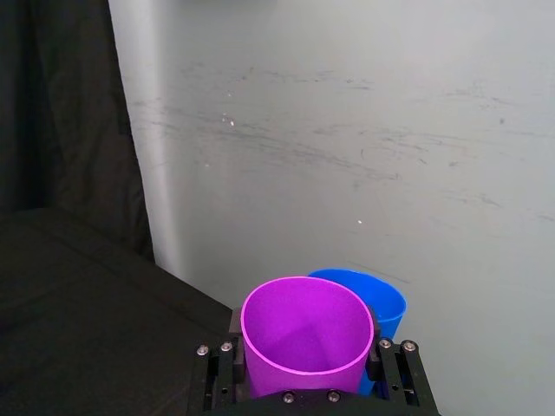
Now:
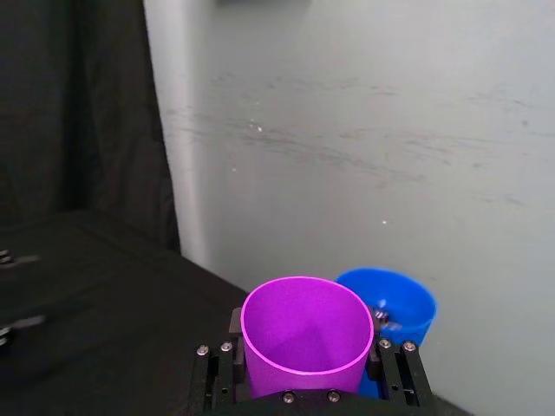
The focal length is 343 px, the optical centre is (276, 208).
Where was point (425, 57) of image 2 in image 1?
[401, 50]
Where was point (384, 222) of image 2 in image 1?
[360, 222]
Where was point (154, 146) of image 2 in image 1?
[121, 139]
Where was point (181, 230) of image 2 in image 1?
[153, 227]
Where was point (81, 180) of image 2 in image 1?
[39, 176]
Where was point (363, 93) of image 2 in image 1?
[338, 87]
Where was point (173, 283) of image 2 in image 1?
[134, 290]
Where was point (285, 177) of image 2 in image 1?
[259, 174]
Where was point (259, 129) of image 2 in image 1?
[232, 123]
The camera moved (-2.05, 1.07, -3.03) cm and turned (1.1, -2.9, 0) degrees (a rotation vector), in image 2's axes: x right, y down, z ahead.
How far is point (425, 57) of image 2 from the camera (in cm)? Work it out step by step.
Same point in image 1: (401, 50)
Lens distortion: small
Without the rotation = (401, 50) rotated by (-1.1, 2.9, 0) degrees = (420, 55)
Parallax in x = 420 - 425 = -5 px, too small to triangulate
Depth ≈ 53.0 cm
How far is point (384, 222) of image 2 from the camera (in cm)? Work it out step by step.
Same point in image 1: (360, 222)
Lens distortion: small
Without the rotation = (360, 222) rotated by (-1.1, 2.9, 0) degrees = (379, 229)
Parallax in y = 229 - 222 = 7 px, too small to triangulate
Depth ≈ 65.2 cm
